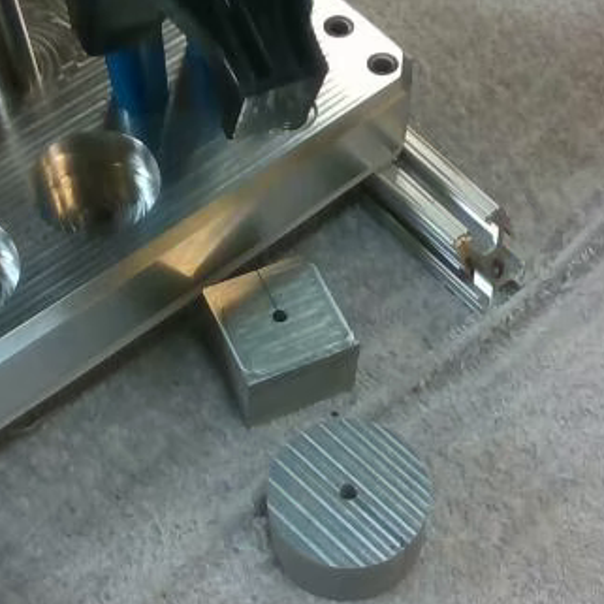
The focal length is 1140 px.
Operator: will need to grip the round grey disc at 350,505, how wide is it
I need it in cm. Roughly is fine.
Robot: approximately 5 cm
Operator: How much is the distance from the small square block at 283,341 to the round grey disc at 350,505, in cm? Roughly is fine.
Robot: approximately 6 cm
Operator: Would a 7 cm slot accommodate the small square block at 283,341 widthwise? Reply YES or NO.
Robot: YES
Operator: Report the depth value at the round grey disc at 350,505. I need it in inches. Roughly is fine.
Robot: approximately 13 in
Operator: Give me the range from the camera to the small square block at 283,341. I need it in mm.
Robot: approximately 364 mm
